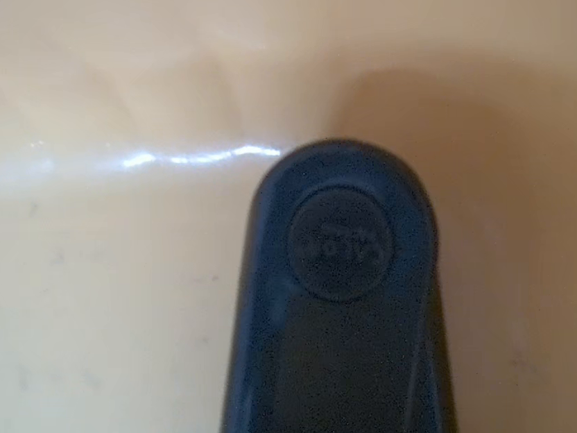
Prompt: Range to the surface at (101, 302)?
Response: 0.110 m

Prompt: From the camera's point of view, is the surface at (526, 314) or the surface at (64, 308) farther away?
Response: the surface at (64, 308)

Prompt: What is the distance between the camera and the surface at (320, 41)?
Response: 0.101 m

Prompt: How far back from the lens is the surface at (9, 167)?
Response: 0.115 m

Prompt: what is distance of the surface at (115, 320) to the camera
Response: 0.109 m

